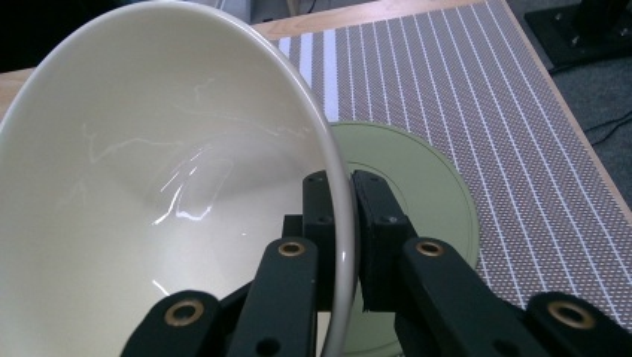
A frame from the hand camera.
How much distance separates the camera from the surface at (x=435, y=148)? Give it in cm. Roughly is fine. Just the number. 22
How much distance separates the camera from the surface at (x=109, y=168)? Give it in cm. Roughly is fine. Just the number. 16
How much distance separates the camera from the surface at (x=544, y=226)? Give it in cm. Roughly is fine. Just the number. 18
How much distance separates the camera from the surface at (x=38, y=330)? Give it in cm. Roughly is fine. Just the number. 13
How much distance separates the camera from the surface at (x=149, y=85)? Give it in cm. Roughly is fine. Just the number. 15
